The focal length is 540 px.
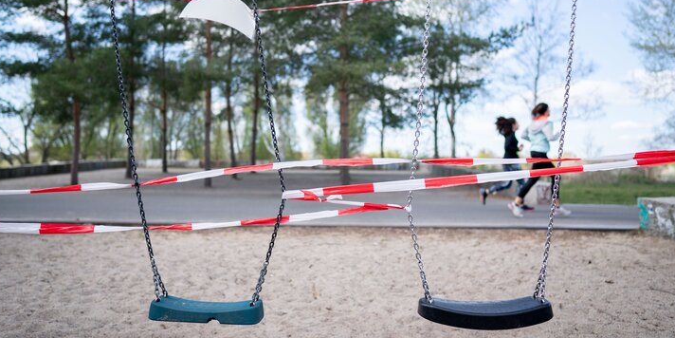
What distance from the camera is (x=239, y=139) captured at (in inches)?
1423

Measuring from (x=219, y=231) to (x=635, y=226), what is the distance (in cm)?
654

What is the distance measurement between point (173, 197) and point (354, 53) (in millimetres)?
6994

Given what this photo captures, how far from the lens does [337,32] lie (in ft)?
49.3

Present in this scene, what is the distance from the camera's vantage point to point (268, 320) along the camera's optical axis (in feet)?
14.7

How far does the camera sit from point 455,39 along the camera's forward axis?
1586 cm

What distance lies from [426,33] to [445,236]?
502 centimetres

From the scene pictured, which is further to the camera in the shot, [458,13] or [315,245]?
[458,13]

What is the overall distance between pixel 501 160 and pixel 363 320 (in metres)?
1.71

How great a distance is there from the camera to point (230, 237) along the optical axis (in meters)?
7.99

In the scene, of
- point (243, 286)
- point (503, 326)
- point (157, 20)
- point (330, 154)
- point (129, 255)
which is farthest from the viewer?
point (330, 154)

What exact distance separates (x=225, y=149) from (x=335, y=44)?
23.0 metres

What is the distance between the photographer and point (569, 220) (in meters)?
9.12

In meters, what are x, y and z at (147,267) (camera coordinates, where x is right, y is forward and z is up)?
(-2.18, 6.11, -1.13)

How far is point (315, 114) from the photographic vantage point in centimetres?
3362

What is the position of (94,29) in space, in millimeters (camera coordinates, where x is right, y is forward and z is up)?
(-7928, 17117, 4526)

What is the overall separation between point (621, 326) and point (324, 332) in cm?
238

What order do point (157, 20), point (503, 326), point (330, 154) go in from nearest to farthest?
point (503, 326) → point (157, 20) → point (330, 154)

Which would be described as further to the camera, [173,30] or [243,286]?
[173,30]

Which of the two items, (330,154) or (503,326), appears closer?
(503,326)

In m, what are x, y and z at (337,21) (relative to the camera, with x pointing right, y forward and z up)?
(-0.02, 16.53, 4.58)

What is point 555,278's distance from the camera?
576 centimetres

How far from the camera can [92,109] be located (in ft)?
64.8
